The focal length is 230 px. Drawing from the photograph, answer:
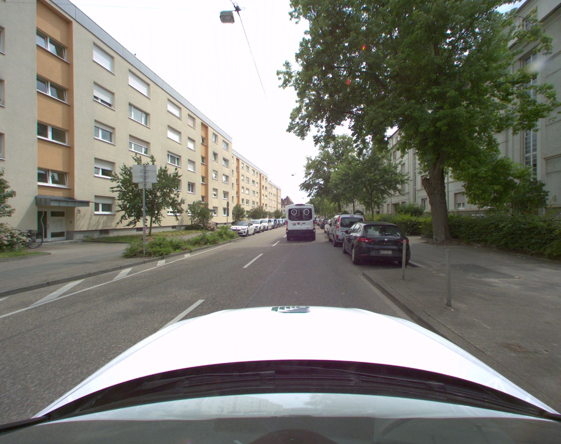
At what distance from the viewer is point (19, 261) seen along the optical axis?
9.23m

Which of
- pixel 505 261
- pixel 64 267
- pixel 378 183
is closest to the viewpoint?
pixel 505 261

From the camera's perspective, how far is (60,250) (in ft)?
40.2

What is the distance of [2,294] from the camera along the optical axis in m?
5.48

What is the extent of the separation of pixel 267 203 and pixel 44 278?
71.8 metres

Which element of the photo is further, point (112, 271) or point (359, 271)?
point (112, 271)

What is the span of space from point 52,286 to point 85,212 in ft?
44.9

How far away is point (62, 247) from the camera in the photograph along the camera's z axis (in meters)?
13.1

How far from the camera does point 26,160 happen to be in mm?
13646

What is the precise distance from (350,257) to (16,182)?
1795 centimetres

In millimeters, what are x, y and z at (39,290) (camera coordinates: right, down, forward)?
(-5582, 1569, 5653)

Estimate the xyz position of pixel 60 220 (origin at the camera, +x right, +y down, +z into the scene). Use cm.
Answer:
(-1459, -11, 1604)

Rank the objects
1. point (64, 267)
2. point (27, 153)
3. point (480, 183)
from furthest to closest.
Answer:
point (27, 153) → point (480, 183) → point (64, 267)

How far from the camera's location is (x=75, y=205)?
50.0 feet

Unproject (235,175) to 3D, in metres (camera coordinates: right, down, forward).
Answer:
(-9.68, -9.94, 50.37)

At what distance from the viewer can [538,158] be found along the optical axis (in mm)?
14950

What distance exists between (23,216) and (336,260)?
678 inches

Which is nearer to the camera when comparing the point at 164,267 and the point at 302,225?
the point at 164,267

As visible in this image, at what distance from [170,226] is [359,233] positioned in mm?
23813

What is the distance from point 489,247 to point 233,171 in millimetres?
45990

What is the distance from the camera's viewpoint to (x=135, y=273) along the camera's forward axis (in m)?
7.13

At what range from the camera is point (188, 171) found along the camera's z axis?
2910 cm
